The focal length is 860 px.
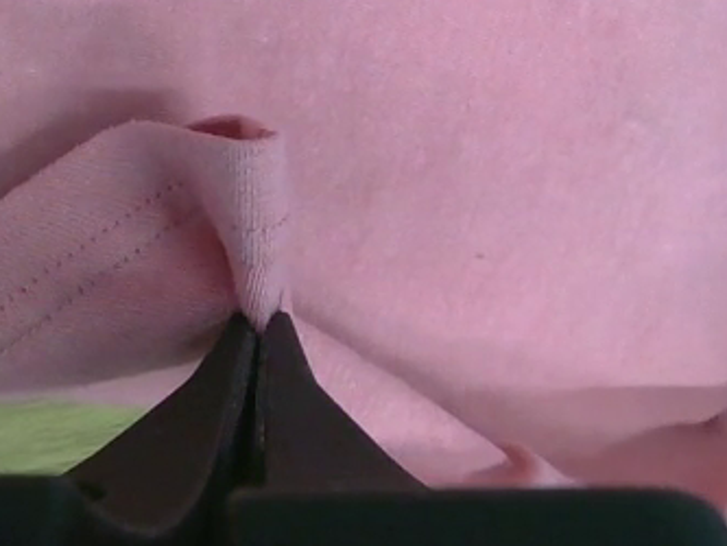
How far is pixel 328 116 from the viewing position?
16.6cm

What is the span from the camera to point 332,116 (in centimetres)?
16.7

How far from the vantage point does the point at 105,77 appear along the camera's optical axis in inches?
5.63

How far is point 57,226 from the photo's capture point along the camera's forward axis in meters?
0.136

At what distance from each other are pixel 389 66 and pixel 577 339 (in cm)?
10.5

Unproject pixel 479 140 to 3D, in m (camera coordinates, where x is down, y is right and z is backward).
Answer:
(-0.029, 0.025, -0.186)

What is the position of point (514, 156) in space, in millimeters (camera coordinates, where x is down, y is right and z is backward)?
(-26, 33, -192)

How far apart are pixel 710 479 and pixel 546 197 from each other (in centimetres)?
13.4

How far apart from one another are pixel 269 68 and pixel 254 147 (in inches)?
1.26

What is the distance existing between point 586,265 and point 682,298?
0.041 meters

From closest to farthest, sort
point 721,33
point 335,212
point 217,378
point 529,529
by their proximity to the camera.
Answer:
point 529,529 → point 217,378 → point 335,212 → point 721,33

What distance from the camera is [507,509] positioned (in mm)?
34

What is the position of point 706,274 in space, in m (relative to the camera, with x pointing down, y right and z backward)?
(0.000, 0.095, -0.245)

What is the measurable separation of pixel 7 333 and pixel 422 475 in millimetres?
116

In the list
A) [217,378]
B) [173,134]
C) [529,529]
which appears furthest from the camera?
[173,134]

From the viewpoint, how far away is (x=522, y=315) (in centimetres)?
22.2

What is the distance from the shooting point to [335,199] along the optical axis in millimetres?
178

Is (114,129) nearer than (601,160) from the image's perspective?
Yes

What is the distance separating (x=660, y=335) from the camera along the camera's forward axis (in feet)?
0.823

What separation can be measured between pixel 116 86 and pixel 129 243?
0.028 m

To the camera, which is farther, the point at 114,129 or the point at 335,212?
the point at 335,212

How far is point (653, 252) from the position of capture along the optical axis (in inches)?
9.04
